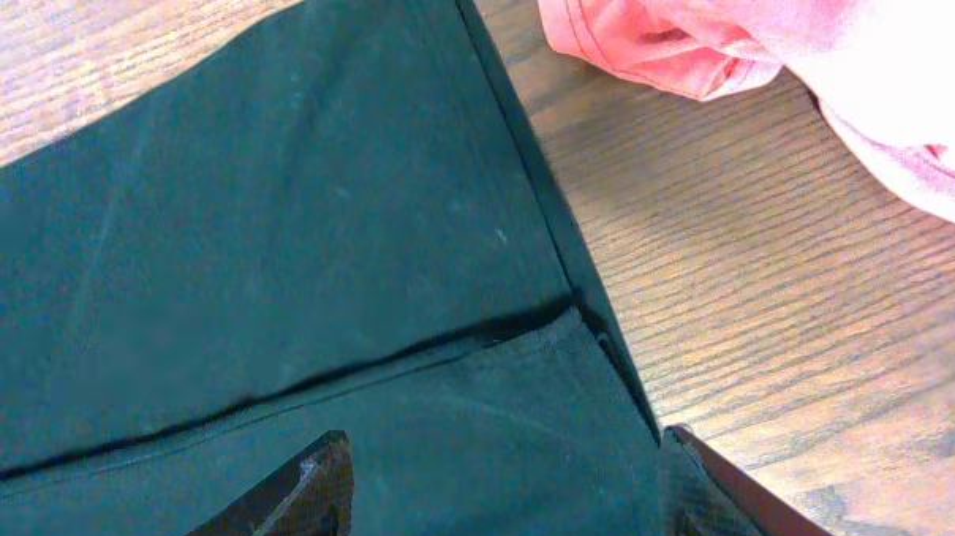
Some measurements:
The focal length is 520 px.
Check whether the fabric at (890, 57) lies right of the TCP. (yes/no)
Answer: yes
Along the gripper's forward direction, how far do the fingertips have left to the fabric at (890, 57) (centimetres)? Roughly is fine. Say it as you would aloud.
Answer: twelve centimetres
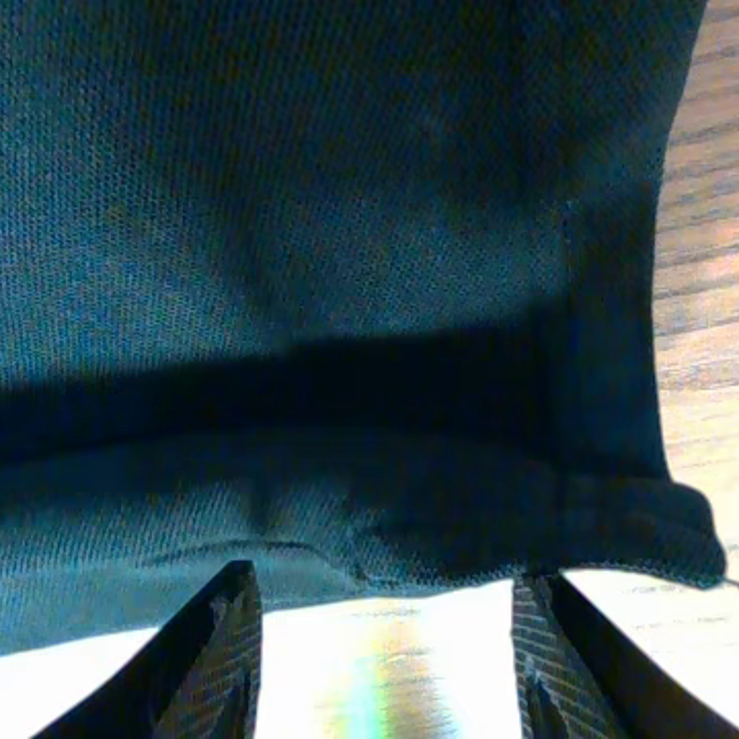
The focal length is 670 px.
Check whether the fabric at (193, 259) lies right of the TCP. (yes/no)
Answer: no
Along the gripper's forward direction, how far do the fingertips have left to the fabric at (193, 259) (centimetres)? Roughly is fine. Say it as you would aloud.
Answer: three centimetres
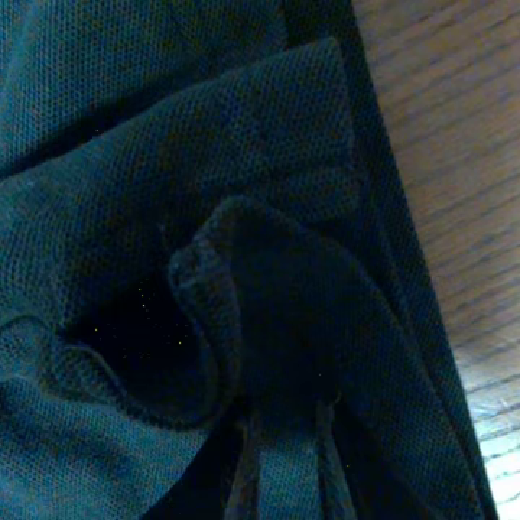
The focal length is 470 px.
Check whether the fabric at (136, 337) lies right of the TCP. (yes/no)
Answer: no
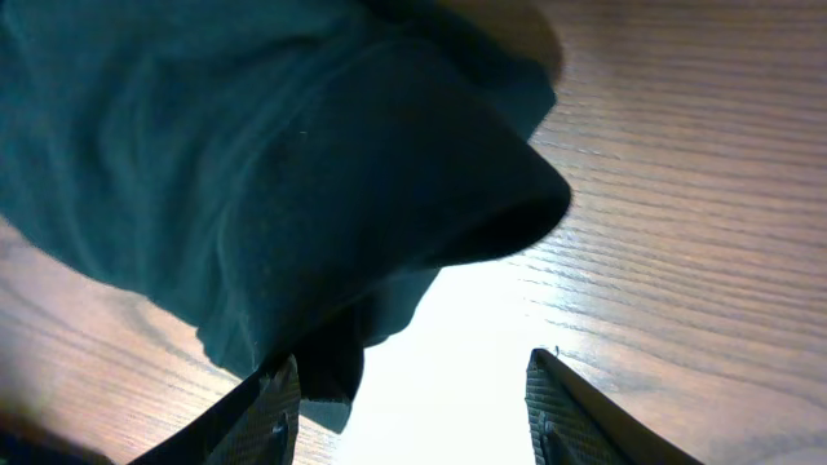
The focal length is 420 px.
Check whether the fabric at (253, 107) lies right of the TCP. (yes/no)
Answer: no
